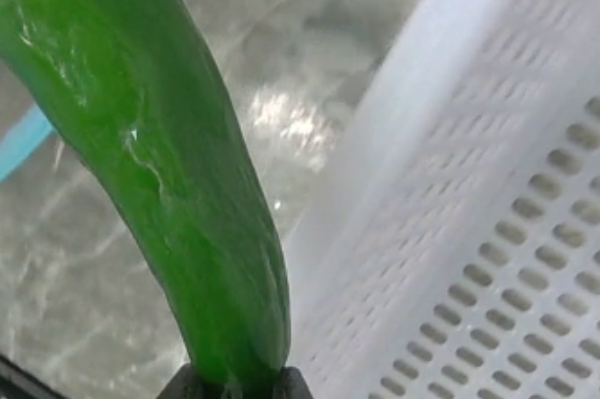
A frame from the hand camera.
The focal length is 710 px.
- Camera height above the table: 250 millimetres
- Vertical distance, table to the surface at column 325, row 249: 104 millimetres
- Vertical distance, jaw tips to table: 129 millimetres
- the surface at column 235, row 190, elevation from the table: 146 millimetres
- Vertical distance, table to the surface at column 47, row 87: 163 millimetres
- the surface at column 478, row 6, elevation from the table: 105 millimetres
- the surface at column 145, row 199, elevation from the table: 157 millimetres
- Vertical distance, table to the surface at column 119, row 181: 158 millimetres
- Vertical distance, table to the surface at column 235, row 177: 145 millimetres
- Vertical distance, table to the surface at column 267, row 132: 0 millimetres
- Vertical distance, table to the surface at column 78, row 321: 0 millimetres
